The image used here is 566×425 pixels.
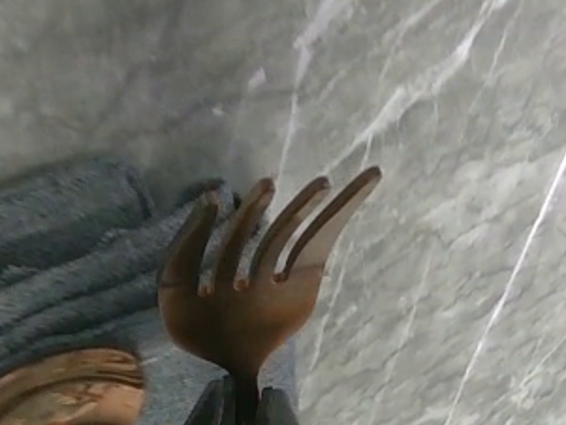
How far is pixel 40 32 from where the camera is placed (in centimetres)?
15.2

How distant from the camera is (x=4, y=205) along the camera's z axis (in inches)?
6.34

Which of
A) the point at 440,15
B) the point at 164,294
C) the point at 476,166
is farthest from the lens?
the point at 476,166

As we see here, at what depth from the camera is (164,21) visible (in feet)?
0.534

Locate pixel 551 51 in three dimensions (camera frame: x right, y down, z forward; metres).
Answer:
(0.078, -0.046, 0.220)

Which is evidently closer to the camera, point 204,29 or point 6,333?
point 6,333

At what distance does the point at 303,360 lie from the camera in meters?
0.228

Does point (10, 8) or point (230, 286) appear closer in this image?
point (230, 286)

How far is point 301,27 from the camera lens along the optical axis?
0.179 metres

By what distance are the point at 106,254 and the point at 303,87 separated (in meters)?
0.068

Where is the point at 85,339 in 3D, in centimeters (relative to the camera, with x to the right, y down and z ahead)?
(-3.9, 2.5, 14.3)

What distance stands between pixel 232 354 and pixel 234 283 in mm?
13

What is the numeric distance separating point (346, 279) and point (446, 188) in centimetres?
4.0

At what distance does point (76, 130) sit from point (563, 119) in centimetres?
15.1

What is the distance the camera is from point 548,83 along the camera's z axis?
225 millimetres

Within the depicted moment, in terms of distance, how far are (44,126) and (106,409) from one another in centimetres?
6.1

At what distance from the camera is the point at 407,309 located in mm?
240

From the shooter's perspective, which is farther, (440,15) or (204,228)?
(440,15)

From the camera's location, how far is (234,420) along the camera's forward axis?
0.386 feet

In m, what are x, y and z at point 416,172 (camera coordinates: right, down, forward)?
(0.038, -0.011, 0.215)

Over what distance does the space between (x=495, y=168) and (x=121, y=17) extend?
12.5 centimetres

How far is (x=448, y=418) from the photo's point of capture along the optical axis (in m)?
0.280

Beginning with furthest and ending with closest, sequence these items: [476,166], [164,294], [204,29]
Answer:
[476,166]
[204,29]
[164,294]
